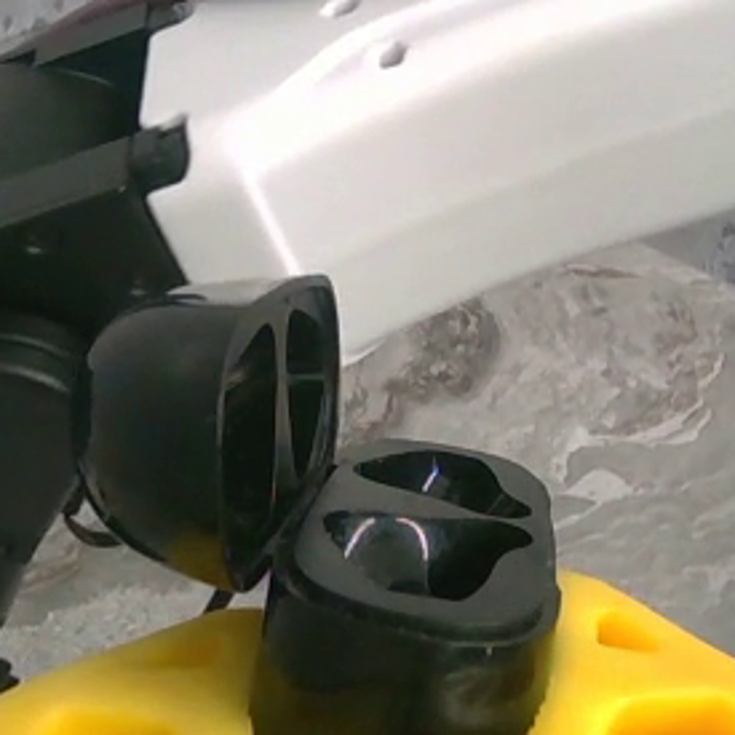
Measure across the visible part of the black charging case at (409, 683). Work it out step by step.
True size ≈ 1.9 cm
Edge pixels: (257, 662), (540, 701)
Size in the image = √((540 − 257)² + (701 − 662)²) = 286 px
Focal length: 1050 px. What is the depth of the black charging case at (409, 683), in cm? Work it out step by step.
Distance = focal length × true size ÷ size in the image = 1050 × 1.9 ÷ 286 = 7.0 cm
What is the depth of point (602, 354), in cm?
60.2
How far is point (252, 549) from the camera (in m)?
0.074
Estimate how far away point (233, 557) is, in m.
0.072
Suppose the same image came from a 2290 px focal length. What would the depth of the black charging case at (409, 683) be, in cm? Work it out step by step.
Distance = focal length × true size ÷ size in the image = 2290 × 1.9 ÷ 286 = 15.2 cm
